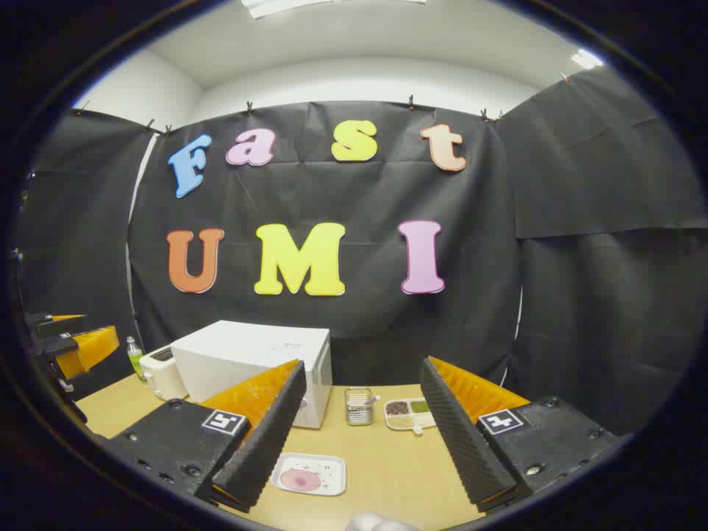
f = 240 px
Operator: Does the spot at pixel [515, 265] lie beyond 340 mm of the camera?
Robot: yes
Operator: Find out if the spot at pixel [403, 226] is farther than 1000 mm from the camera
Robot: no
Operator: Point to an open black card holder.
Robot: No open black card holder in view, so I can't say.
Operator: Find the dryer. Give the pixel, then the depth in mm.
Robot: I don't see any dryer in this image.
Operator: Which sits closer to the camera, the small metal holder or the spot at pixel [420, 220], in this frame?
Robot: The small metal holder.
